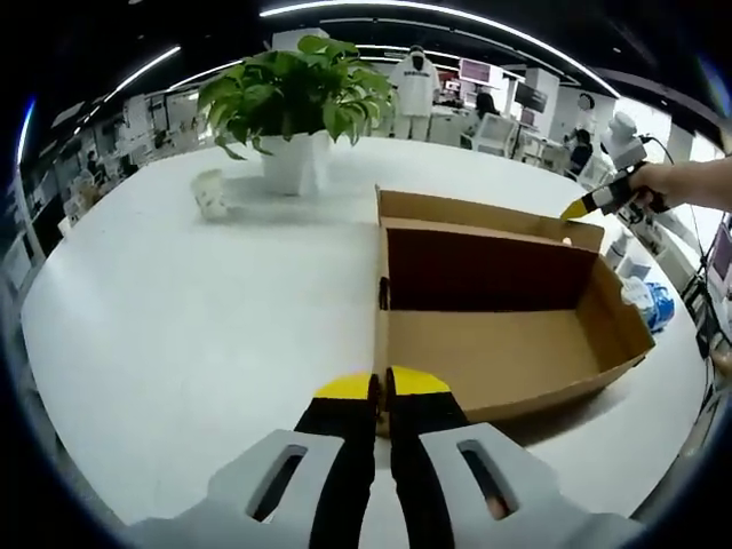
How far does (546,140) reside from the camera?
283.1 cm

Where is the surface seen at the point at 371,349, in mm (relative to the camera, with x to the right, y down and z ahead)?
(-5, 80, 219)

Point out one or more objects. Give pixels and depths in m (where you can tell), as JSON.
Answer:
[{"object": "blue-white packet", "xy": [654, 303]}, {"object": "open brown cardboard shoe box", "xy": [503, 349], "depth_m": 0.208}, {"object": "small white cup", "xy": [212, 192], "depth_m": 0.350}, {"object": "potted green plant", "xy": [292, 109], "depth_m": 0.310}, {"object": "round white table", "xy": [195, 320], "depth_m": 0.219}]

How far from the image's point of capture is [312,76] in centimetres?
28.5

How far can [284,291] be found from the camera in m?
0.266

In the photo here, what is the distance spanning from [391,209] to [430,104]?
2.560 meters

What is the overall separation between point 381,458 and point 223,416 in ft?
0.457

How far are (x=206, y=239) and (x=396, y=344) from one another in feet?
1.134

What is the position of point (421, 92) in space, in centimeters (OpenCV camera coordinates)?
(48.1, -182.3, 205.5)

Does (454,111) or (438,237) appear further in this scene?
(454,111)

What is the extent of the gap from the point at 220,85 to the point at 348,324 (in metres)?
0.393

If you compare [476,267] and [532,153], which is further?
[532,153]

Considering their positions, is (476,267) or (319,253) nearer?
(476,267)

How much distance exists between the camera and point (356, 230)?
366mm

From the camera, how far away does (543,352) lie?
202 millimetres

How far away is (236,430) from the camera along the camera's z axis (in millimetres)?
143

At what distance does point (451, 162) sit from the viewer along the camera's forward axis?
2.250ft

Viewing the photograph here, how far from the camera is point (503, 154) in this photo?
2.271 m
